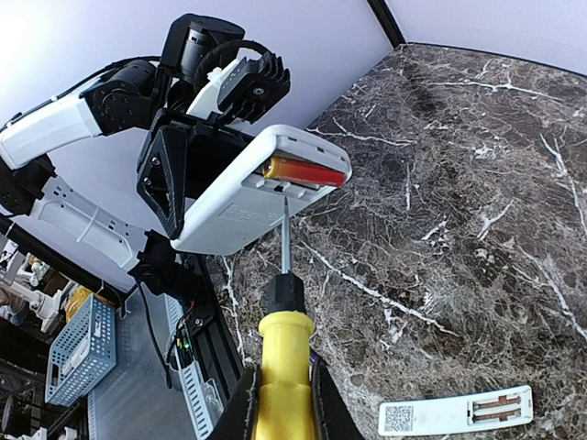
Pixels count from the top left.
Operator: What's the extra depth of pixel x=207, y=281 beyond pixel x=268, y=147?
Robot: About 44.3 centimetres.
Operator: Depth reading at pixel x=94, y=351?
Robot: About 57.0 centimetres.
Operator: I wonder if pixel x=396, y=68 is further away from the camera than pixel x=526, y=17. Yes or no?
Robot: Yes.
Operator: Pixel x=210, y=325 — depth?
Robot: About 50.5 centimetres.
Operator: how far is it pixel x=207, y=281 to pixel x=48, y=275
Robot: About 107.7 centimetres.
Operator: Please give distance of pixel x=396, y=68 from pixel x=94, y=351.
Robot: About 92.9 centimetres.
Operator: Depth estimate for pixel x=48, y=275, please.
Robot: About 112.5 centimetres.
